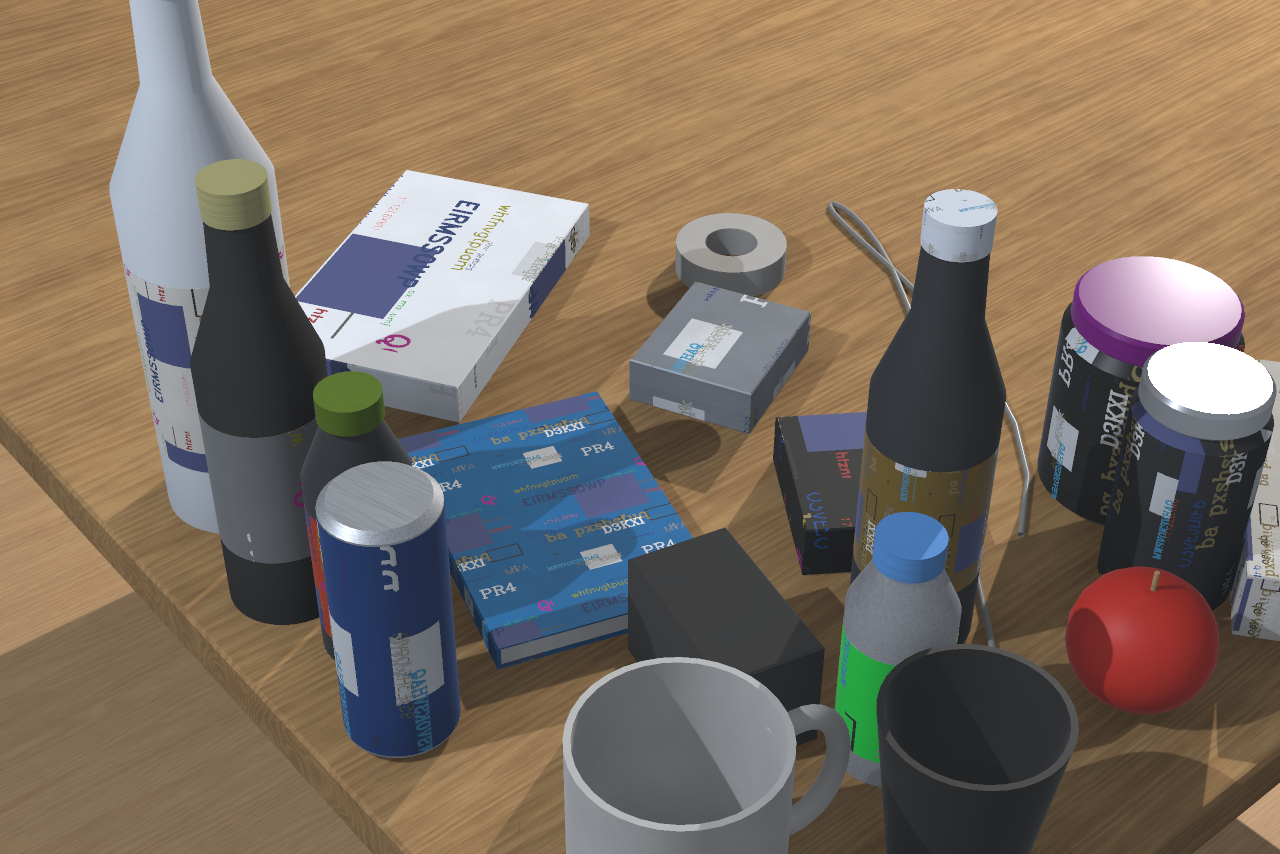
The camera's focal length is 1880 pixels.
In the depth comparison of the block at pixel (722, 618) and pixel (1257, 111), the closer one is the block at pixel (722, 618).
The bottle at pixel (891, 624) and the box at pixel (720, 356) are 29.5 cm apart.
Relative to the camera, the box at pixel (720, 356) is deeper than the bottle at pixel (891, 624) by 26.3 cm.
Pixel (211, 324) lies at roughly 82.1 cm from the camera.
